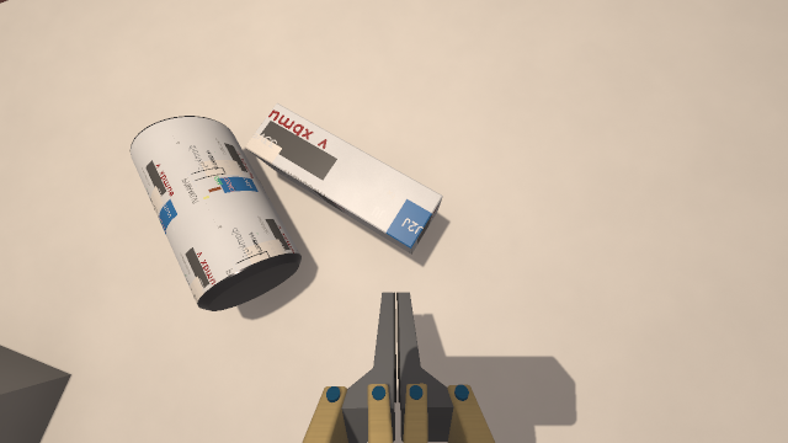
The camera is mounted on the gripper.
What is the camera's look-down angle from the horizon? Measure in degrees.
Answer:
About 78°.
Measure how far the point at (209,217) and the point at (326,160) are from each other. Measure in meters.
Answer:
About 0.077 m.
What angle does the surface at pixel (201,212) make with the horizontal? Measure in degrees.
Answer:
About 11°.
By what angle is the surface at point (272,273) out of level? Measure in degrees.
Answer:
About 89°.
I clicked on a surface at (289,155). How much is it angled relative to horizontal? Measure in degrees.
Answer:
About 0°.
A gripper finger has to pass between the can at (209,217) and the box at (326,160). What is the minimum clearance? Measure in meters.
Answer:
About 0.007 m.
